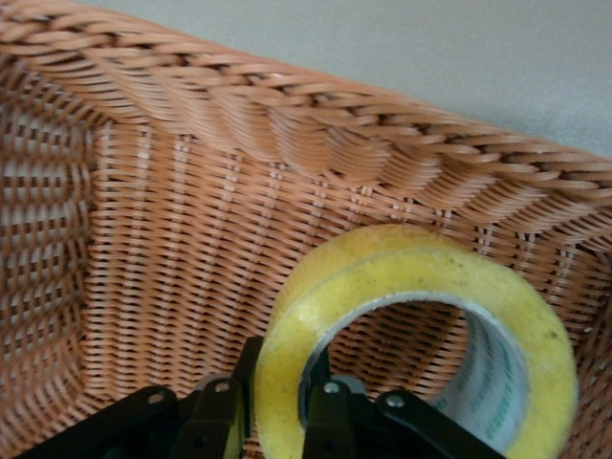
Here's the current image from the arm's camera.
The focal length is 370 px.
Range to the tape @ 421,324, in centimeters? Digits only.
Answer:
20.2
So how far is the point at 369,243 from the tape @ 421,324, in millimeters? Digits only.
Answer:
89
